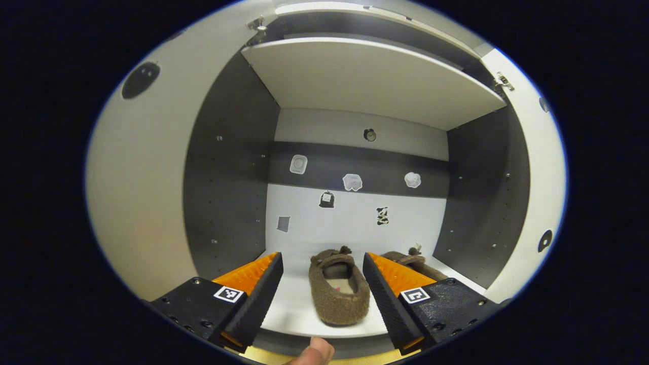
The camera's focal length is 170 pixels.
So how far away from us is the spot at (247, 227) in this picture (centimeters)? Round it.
29 centimeters
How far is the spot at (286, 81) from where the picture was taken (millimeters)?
248 millimeters
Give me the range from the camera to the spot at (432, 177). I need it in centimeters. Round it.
35 centimeters
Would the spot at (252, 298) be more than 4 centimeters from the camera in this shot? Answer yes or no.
Yes
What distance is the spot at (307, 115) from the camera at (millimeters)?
357 millimeters
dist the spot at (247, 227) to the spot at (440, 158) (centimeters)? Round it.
50 centimeters
